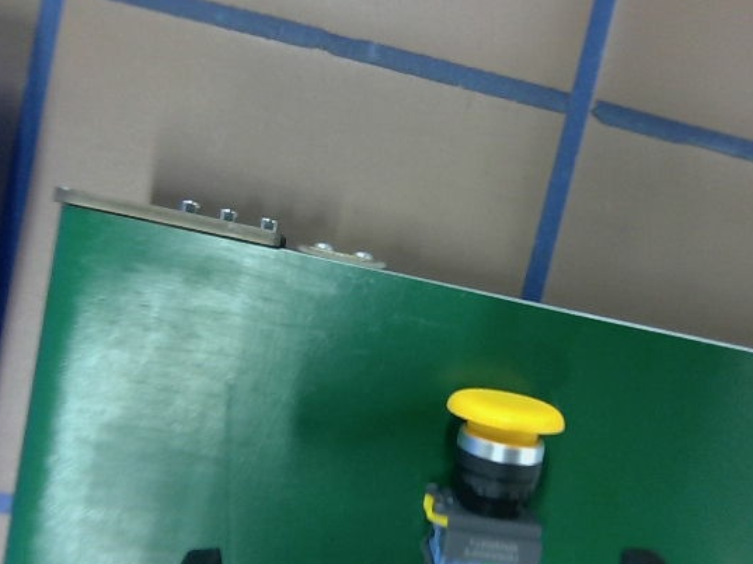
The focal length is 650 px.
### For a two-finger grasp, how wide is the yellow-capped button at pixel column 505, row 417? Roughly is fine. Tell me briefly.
2 cm

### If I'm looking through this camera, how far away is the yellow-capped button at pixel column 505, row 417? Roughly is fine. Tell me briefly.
Somewhere near 23 cm.

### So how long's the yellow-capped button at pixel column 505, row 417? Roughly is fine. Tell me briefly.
Probably 4 cm.

